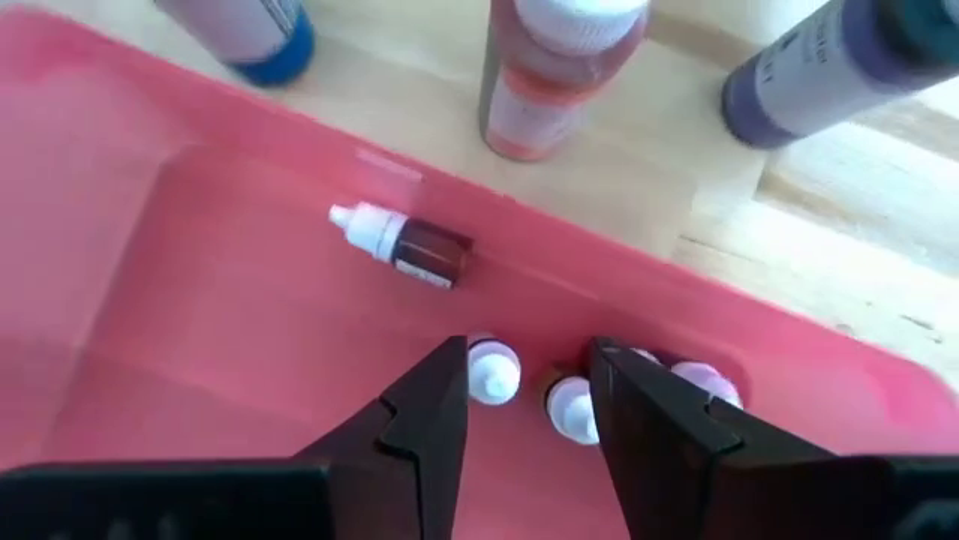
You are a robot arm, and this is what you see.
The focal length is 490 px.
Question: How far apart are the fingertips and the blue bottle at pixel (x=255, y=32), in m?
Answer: 0.122 m

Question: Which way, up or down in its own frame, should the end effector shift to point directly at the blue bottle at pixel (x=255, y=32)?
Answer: Up

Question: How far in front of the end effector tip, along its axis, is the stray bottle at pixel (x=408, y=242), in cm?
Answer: 5.8 cm

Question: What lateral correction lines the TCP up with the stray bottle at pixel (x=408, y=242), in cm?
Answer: Left: 3.7 cm

